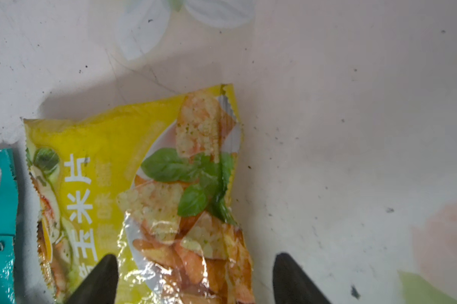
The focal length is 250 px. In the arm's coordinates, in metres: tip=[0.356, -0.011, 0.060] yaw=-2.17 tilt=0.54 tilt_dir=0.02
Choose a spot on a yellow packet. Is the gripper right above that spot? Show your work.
Yellow packet: pixel (154, 181)
Going straight down, the gripper lands at: (210, 243)
Error right in the picture ≈ -0.027 m
Error up in the picture ≈ 0.024 m
Picture right, in the arm's axes = (cos(yaw), sin(yaw)) = (cos(-2.17), sin(-2.17)) = (-0.564, -0.826)
Picture up, in the arm's axes = (-sin(yaw), cos(yaw)) = (0.826, -0.564)
Move = error right × picture right + error up × picture up = -0.027 × (-0.564, -0.826) + 0.024 × (0.826, -0.564) = (0.035, 0.009) m
Goal = tip + move = (0.356, -0.011) + (0.035, 0.009) = (0.391, -0.002) m
Length of the move = √(0.035² + 0.009²) = 0.036 m
Lined up (within 0.02 m)? 0.036 ≥ 0.02, so no
